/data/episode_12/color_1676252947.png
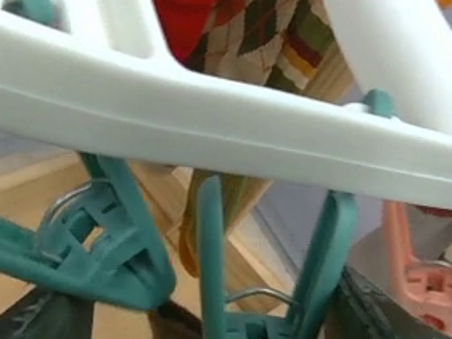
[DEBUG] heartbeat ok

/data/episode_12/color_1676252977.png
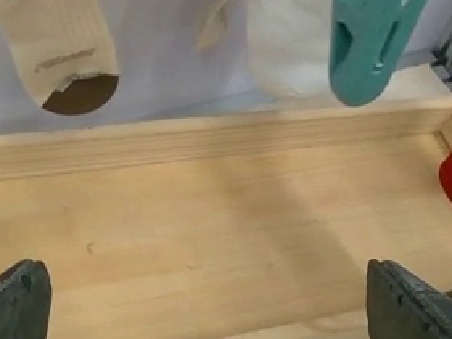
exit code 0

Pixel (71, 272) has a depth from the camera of 590 millimetres.
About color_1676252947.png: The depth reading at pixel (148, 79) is 83 millimetres.
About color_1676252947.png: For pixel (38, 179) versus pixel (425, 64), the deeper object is pixel (38, 179).
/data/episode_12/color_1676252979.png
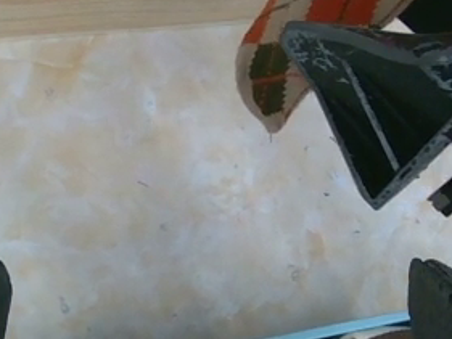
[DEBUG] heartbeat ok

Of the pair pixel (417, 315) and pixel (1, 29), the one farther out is pixel (1, 29).
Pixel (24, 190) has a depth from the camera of 417 millimetres.
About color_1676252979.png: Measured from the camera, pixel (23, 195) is 415 millimetres away.
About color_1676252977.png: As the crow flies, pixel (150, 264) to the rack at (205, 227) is 68 millimetres.
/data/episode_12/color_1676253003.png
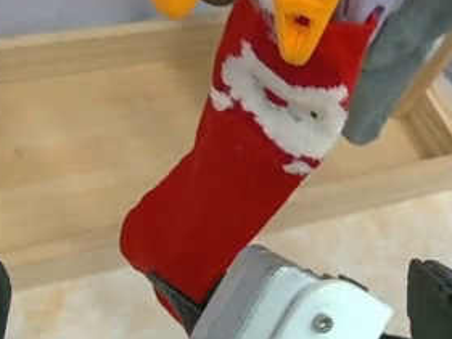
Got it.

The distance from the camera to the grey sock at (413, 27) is 468 millimetres.
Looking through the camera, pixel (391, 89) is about 530 millimetres away.
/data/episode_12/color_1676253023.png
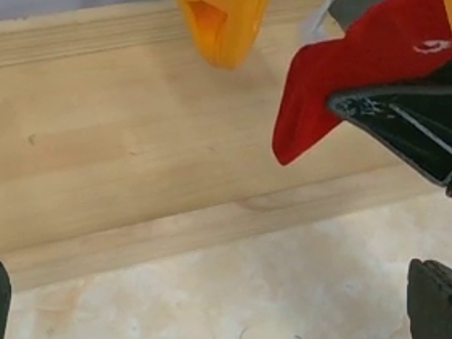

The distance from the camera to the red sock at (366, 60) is 377 millimetres.
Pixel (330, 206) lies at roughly 618 millimetres from the camera.
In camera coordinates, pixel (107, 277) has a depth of 576 millimetres.
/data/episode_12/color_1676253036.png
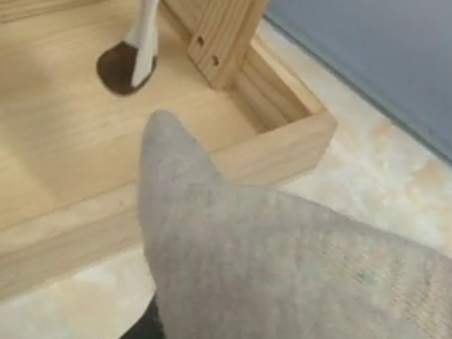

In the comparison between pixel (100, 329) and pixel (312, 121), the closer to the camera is pixel (100, 329).
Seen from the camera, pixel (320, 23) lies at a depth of 705 millimetres.
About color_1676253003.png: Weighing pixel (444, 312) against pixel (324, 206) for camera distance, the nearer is pixel (444, 312).
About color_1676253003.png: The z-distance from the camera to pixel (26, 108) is 677 millimetres.
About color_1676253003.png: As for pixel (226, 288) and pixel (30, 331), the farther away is pixel (30, 331).
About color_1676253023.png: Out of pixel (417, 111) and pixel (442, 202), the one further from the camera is pixel (442, 202).
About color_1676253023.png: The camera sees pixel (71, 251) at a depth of 529 millimetres.
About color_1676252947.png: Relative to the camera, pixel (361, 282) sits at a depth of 127 millimetres.
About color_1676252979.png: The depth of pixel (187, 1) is 448 millimetres.
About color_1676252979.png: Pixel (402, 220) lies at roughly 510 millimetres from the camera.
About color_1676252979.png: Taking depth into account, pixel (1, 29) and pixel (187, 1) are 118 millimetres apart.
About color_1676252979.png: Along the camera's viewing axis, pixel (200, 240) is 449 millimetres out.
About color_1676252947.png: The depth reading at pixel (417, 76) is 144 millimetres.
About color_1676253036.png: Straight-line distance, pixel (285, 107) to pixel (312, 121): 34 millimetres.
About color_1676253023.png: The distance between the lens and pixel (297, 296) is 597 millimetres.
